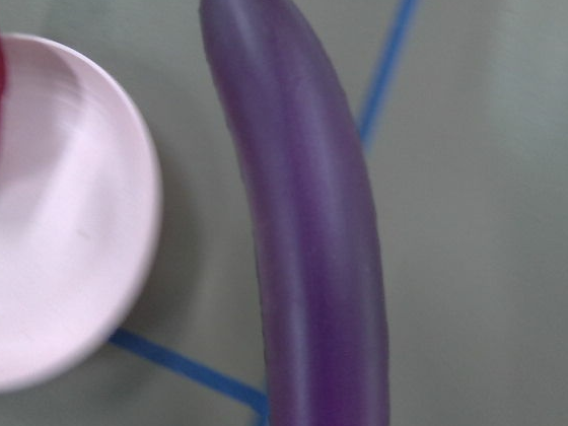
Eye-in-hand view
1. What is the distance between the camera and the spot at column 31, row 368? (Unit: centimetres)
Roughly 26.5cm.
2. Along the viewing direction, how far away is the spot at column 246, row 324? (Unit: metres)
Roughly 0.257m.
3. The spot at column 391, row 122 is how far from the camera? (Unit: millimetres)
Roughly 271mm.
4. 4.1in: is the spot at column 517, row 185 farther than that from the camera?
Yes.
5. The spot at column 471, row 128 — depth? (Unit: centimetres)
Roughly 26.4cm.
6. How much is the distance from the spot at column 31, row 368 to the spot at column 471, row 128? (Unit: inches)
Roughly 11.1in.
